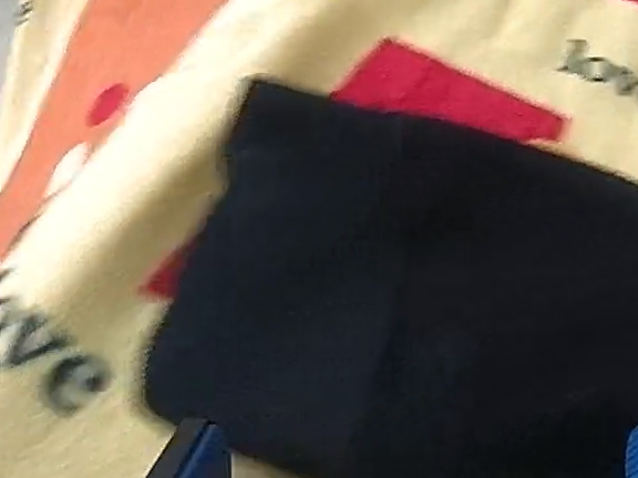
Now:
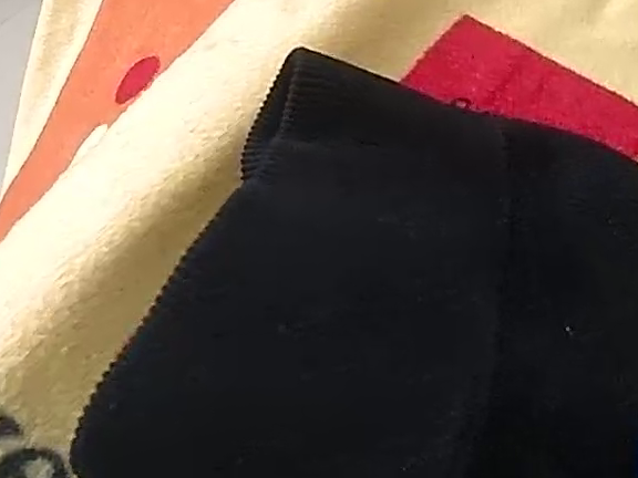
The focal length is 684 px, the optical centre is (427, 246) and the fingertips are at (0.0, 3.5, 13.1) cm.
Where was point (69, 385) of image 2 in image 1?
[99, 318]
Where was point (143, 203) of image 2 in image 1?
[136, 199]
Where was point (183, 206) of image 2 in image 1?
[168, 200]
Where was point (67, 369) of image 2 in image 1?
[96, 306]
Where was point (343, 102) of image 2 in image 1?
[289, 116]
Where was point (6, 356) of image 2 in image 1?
[51, 296]
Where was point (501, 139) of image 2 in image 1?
[399, 137]
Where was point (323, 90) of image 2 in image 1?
[272, 108]
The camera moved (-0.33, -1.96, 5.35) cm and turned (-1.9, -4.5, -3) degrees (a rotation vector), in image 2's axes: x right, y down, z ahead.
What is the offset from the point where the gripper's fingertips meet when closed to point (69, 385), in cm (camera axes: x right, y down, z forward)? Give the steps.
Match in image 1: (99, 318)
Lens distortion: too large to triangulate
Estimated depth: about 11.9 cm
Right of the camera: about -7.0 cm
Down from the camera: about 2.7 cm
From the fingertips = (right, down, depth) - fingertips = (-7.0, 2.7, 11.9) - (0.0, 3.5, 13.1) = (-7.0, -0.8, -1.2) cm
Between the fingers? no
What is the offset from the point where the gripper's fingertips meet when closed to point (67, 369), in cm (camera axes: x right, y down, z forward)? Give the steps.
Match in image 1: (96, 306)
Lens distortion: too large to triangulate
Estimated depth: about 12.0 cm
Right of the camera: about -7.1 cm
Down from the camera: about 2.4 cm
From the fingertips = (right, down, depth) - fingertips = (-7.1, 2.4, 12.0) - (0.0, 3.5, 13.1) = (-7.1, -1.1, -1.1) cm
Between the fingers? no
